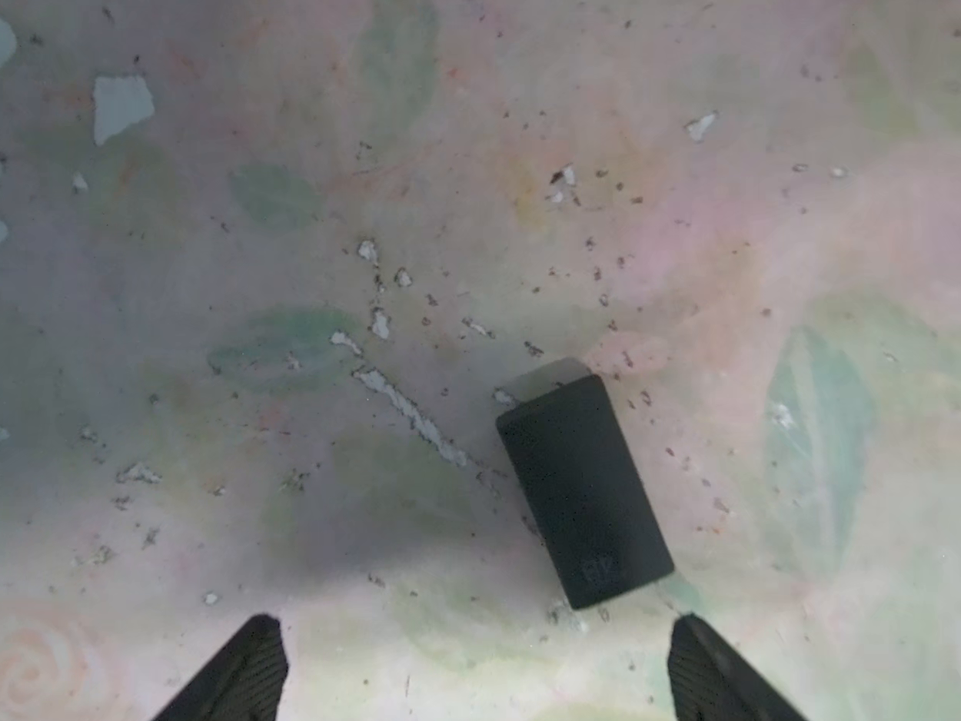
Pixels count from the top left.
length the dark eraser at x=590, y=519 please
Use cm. Roughly 4.5 centimeters
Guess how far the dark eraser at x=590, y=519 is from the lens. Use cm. Roughly 11.2 centimeters
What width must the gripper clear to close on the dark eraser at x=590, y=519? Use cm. Roughly 2.4 centimeters
